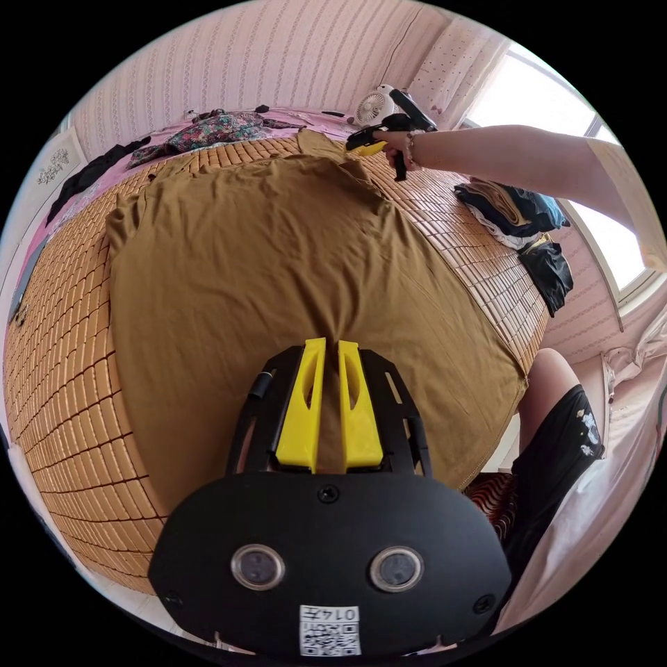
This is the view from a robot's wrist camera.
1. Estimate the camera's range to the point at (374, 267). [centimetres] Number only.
23.3
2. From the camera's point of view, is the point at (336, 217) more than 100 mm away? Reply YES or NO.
YES.
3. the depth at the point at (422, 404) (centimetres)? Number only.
18.0
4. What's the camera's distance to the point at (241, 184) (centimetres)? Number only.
24.3
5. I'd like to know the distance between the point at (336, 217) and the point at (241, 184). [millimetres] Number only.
178
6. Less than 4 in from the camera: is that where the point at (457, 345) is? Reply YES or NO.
NO.
